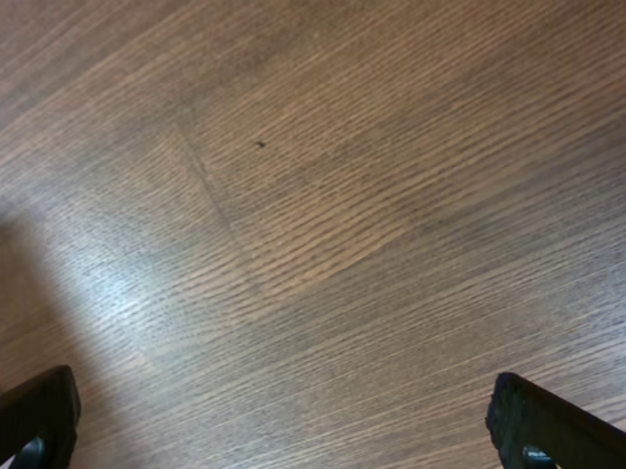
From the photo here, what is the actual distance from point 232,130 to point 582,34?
0.154m

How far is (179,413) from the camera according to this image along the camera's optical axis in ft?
0.718

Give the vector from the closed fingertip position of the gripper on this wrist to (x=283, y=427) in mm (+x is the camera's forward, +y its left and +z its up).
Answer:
(119, 10, -64)

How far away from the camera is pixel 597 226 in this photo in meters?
0.188

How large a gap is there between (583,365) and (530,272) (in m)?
0.049

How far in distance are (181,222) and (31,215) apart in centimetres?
8.3

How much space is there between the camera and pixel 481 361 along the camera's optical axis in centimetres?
20.0

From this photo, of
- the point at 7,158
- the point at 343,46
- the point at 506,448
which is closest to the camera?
the point at 506,448

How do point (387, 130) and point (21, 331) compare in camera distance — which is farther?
point (21, 331)

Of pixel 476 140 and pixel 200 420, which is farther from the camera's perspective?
pixel 200 420

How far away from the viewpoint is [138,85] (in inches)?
7.79

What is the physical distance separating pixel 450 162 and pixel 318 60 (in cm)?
7.4

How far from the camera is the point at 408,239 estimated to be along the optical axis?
196 millimetres

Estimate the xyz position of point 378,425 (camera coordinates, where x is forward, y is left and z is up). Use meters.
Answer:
(0.209, -0.032, -0.094)

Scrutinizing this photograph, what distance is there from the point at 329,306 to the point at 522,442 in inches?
4.80

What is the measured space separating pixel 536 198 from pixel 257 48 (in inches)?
5.54

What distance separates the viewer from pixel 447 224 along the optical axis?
0.635 feet

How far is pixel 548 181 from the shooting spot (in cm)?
18.7

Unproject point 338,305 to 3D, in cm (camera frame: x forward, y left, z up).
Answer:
(20.3, -1.2, -3.4)

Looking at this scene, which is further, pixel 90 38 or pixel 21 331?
pixel 21 331

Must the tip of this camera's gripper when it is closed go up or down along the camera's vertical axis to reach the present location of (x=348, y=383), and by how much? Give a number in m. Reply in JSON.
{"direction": "down", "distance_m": 0.038}

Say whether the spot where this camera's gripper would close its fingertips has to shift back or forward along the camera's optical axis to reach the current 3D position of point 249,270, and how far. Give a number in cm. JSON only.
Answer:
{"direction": "forward", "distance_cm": 11.0}

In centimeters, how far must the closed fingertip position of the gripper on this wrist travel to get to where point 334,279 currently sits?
10.9

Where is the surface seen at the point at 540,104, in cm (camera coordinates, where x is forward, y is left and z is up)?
(18.3, -9.6, 5.5)

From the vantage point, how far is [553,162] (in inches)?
7.32

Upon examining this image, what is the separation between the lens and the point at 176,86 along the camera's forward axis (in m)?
0.196

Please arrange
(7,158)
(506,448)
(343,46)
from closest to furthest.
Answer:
(506,448)
(343,46)
(7,158)
